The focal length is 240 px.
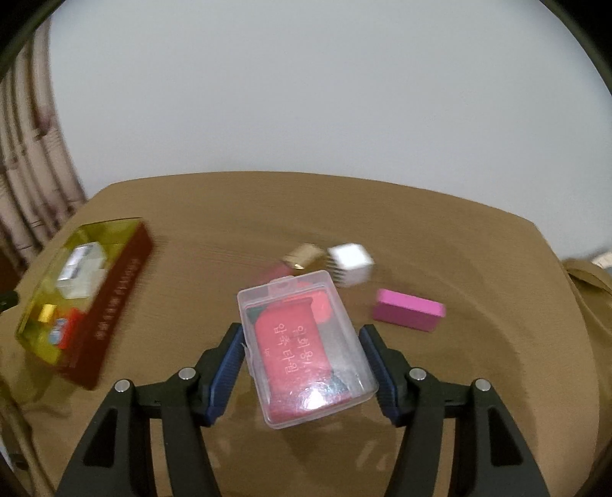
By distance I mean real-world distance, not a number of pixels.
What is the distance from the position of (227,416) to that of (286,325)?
12.4cm

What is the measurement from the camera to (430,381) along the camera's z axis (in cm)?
6.7

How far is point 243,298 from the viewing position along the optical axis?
4.42 inches

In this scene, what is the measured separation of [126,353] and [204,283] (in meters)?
0.125

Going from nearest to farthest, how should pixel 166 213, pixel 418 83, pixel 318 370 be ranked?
pixel 318 370 < pixel 418 83 < pixel 166 213

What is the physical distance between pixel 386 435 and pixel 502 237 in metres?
0.359

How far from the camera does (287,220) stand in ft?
1.090

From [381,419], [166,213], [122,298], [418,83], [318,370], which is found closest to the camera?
[318,370]

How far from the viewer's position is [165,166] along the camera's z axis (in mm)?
477

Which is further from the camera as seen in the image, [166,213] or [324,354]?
[166,213]

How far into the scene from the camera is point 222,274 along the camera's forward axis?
26.3 centimetres

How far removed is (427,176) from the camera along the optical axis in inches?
14.66

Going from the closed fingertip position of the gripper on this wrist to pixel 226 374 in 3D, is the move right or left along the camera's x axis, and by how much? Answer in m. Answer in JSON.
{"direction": "left", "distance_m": 0.031}

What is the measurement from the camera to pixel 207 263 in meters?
0.275

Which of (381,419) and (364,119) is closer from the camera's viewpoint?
(381,419)

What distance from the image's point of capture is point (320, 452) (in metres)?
0.134

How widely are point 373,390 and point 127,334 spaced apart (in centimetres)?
25.7

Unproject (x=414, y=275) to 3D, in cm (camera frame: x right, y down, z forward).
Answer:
(12.7, 1.7, 25.4)

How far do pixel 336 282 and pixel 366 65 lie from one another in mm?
339

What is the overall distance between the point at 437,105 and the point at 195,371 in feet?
1.449

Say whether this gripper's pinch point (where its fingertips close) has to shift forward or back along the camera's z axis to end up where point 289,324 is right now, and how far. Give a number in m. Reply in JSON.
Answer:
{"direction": "back", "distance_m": 0.027}

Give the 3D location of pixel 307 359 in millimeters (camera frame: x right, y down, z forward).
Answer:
(1, 41, 91)

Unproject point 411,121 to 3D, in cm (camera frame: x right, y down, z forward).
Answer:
(17.7, -23.2, 31.3)

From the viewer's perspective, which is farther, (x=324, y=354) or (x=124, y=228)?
(x=124, y=228)

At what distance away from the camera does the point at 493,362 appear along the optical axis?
0.539 ft

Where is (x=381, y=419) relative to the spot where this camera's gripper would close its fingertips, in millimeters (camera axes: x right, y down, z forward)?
(60, 91, 21)

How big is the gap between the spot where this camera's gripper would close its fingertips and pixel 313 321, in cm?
2.8
